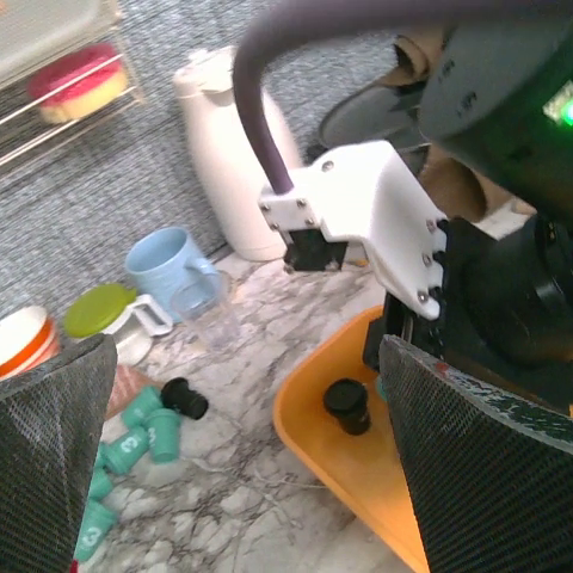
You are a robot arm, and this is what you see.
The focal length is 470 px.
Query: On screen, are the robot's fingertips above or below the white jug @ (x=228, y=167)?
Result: below
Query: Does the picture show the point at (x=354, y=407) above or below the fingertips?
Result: below
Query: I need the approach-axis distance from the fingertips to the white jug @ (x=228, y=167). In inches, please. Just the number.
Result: 14.8
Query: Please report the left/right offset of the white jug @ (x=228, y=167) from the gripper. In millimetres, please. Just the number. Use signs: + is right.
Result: -19
